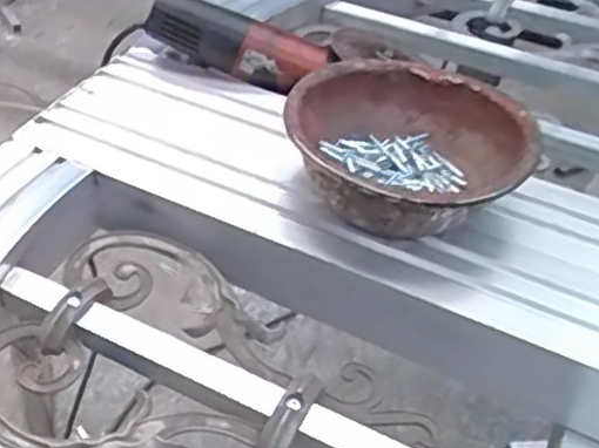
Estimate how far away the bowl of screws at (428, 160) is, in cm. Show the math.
Endpoints: (288, 137), (541, 137)
Physical size: about 21.1 cm
Size in the image = 541 - 288 = 253 px
Focal length: about 770 px
Distance = focal length * physical size / size in the image = 770 * 21.1 / 253 = 64.2 cm
